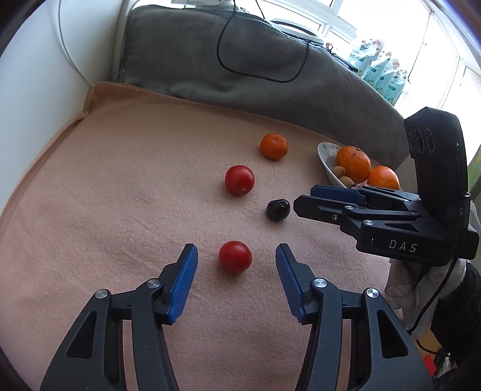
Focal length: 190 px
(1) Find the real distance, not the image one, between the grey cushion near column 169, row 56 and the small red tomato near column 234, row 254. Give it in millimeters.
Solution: 335 mm
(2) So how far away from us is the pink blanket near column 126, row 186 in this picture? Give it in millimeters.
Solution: 156 mm
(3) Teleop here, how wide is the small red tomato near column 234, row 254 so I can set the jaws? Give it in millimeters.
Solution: 24 mm
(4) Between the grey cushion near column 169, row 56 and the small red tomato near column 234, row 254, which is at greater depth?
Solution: The grey cushion
